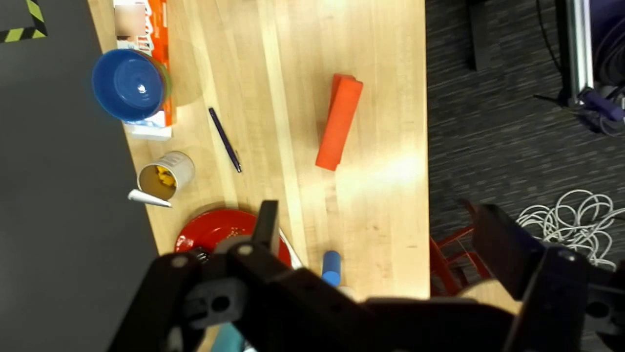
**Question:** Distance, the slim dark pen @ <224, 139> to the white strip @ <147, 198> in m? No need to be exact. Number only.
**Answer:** 0.2

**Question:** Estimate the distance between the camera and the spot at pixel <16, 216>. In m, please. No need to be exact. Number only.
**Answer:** 2.0

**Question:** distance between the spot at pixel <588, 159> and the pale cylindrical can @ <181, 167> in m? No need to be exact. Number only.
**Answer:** 1.9

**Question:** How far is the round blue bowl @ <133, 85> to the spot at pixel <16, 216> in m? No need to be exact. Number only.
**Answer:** 2.0

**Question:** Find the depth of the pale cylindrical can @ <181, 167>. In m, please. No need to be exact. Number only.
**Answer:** 0.7

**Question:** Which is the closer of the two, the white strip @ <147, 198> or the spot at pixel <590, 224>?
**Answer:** white strip @ <147, 198>

